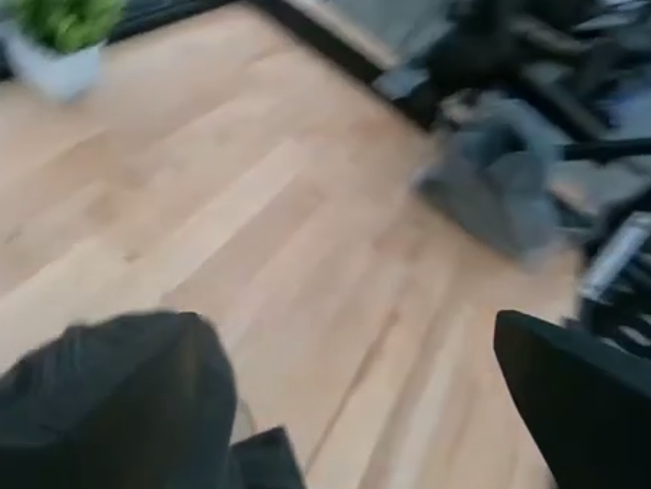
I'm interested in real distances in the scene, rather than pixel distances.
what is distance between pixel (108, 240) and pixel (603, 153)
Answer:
Around 684 millimetres
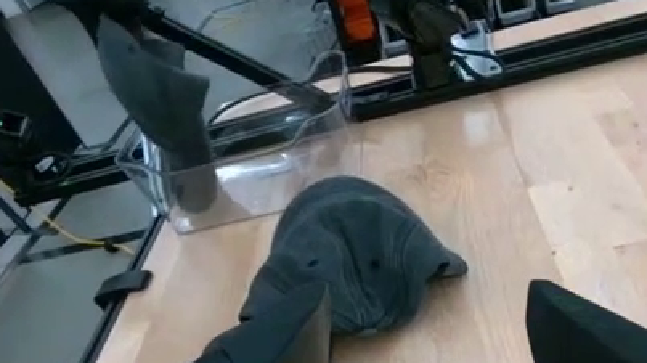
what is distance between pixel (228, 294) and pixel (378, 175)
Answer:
Around 208 millimetres
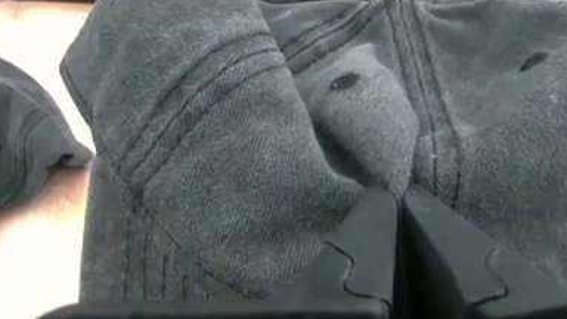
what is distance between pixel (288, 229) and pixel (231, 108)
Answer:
Around 31 millimetres
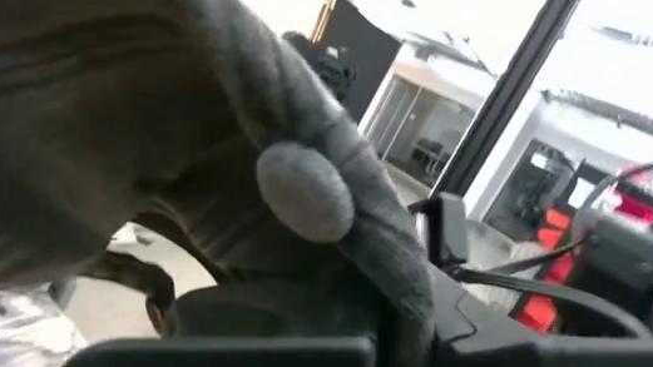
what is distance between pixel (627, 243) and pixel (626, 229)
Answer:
Around 7 millimetres
